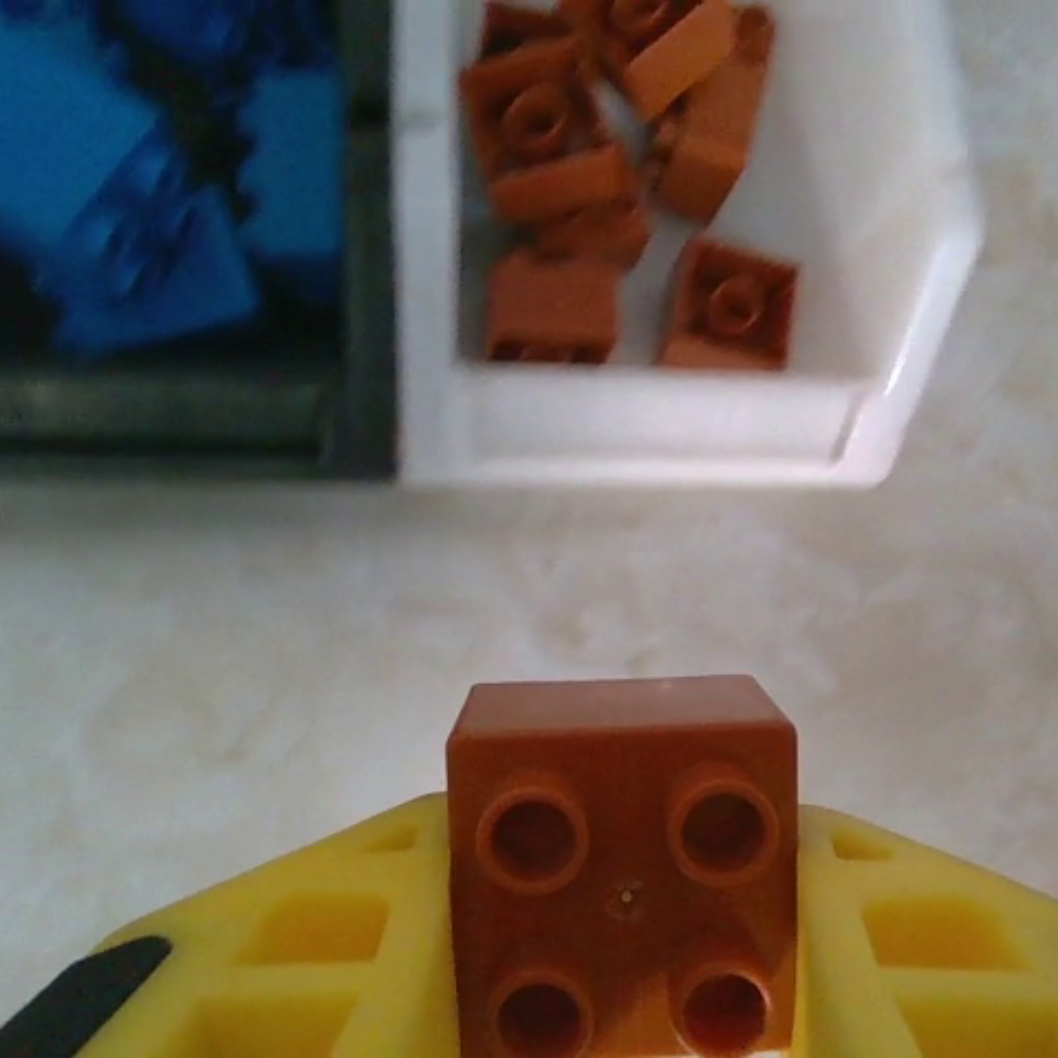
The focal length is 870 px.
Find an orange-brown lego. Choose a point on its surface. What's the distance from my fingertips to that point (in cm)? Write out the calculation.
Where the fingertips would meet: at (625, 852), depth ≈ 9.4 cm
Orange-brown lego: at (624, 810), depth ≈ 7.4 cm
Ahead = object depth - fingertip depth = 7.4 - 9.4 = -2.0 cm
Right of the fingertips ≈ 0.0 cm
Down from the fingertips ≈ -1.1 cm
Straight-line distance = sqrt(ahead^2 + right^2 + down^2) = sqrt((-2.0)^2 + 0.0^2 + (-1.1)^2) = 2.3 cm
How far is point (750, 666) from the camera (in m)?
0.235
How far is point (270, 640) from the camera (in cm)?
21.1
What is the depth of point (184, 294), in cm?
18.9
